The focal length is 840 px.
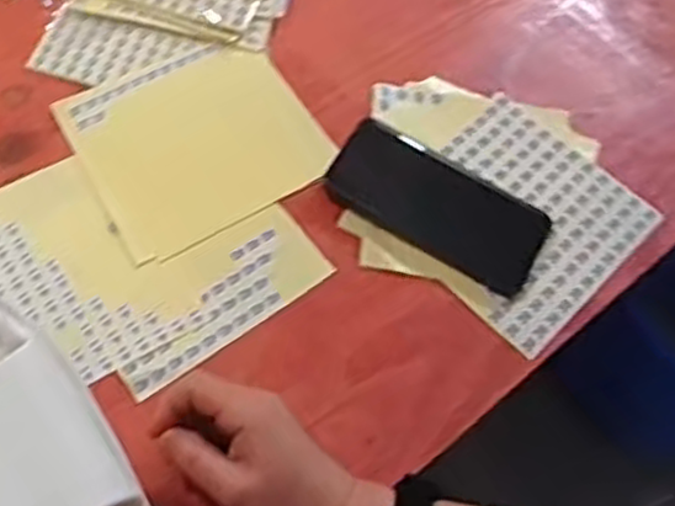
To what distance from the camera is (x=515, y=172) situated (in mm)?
683

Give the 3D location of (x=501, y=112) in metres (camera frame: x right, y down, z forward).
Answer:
(0.130, -0.115, 0.706)

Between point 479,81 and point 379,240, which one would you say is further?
point 479,81

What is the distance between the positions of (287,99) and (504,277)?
216 millimetres

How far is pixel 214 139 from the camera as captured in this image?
650 mm

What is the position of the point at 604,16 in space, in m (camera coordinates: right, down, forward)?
(0.235, -0.214, 0.787)

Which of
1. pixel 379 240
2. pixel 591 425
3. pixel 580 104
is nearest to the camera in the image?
pixel 379 240

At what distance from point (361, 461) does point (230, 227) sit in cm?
18.6

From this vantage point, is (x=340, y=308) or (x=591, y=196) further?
(x=591, y=196)

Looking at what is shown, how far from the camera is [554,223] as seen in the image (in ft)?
2.177

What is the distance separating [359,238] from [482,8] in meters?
0.266

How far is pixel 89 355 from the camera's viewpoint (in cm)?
55.4

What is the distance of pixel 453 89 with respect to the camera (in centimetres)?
71.2

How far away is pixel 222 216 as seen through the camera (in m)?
0.621

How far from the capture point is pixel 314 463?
0.497 m

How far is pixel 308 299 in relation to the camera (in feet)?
1.969

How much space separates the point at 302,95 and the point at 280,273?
162 millimetres

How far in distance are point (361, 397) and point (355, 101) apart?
0.806 feet

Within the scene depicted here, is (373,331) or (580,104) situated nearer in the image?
(373,331)

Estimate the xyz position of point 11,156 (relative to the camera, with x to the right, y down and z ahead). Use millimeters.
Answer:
(-250, -73, 615)

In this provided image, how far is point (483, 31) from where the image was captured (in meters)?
0.752

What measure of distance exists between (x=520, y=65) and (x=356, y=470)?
0.382 metres

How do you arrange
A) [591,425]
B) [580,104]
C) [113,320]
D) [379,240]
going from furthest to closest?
[591,425] → [580,104] → [379,240] → [113,320]
